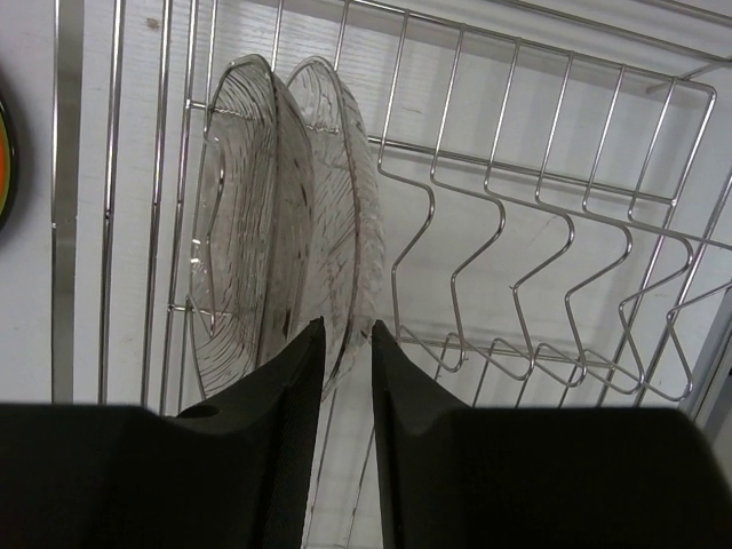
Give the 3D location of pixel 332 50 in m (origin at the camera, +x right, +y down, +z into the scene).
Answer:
(-0.018, -0.125, 0.241)

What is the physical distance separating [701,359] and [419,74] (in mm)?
300

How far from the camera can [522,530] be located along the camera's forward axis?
30mm

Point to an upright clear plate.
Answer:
[343, 195]

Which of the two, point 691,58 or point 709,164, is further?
point 709,164

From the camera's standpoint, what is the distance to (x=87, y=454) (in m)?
0.035

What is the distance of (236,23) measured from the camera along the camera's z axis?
0.762ft

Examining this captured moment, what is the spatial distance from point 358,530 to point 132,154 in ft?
1.006

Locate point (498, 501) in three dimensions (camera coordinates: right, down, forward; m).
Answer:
(0.010, 0.017, 0.034)

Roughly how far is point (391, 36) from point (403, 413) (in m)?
0.228

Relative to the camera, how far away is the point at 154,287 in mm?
271

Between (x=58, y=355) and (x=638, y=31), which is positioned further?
(x=58, y=355)

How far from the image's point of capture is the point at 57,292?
0.266 meters

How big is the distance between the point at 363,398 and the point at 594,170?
0.209m

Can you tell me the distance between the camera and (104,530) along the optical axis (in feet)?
0.111

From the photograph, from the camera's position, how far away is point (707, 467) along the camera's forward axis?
3.1 cm

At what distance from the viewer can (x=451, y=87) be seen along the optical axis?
0.823 feet

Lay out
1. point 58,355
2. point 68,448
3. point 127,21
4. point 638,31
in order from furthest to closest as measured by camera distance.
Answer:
point 58,355, point 638,31, point 127,21, point 68,448
